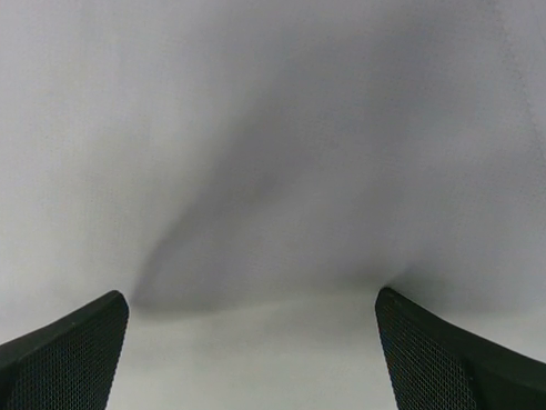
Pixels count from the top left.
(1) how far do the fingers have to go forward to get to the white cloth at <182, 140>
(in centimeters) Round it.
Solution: 3 cm.
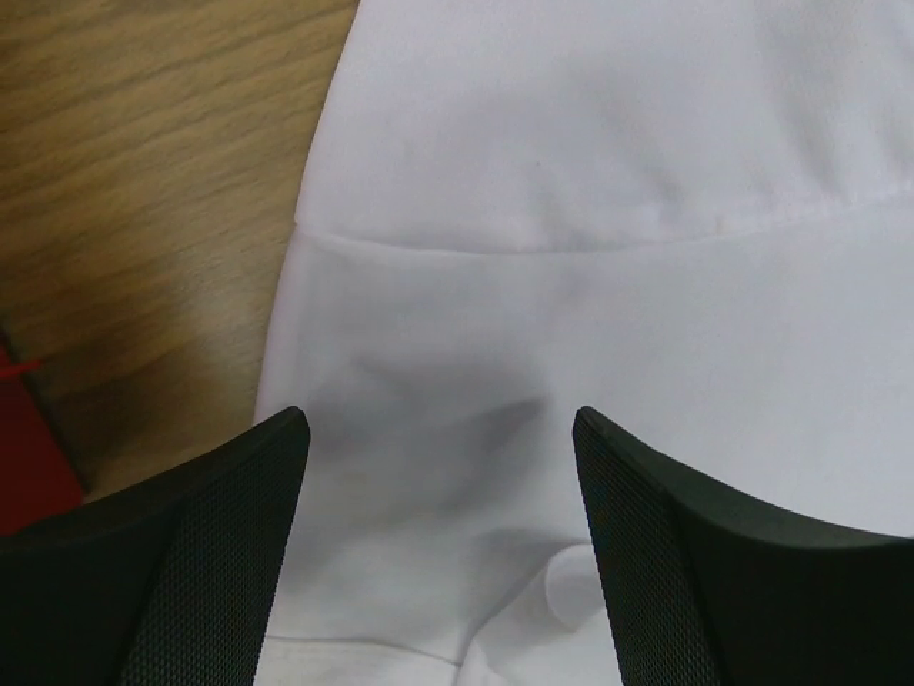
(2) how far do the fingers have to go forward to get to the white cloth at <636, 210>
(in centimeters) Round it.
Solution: 5 cm.
